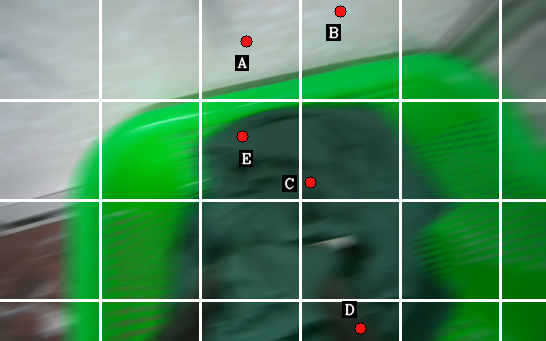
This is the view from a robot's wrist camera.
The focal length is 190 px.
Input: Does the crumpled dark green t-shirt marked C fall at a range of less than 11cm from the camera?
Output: No
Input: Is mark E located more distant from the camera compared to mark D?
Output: Yes
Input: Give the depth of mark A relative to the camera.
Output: 14.5cm
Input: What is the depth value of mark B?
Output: 14.4cm
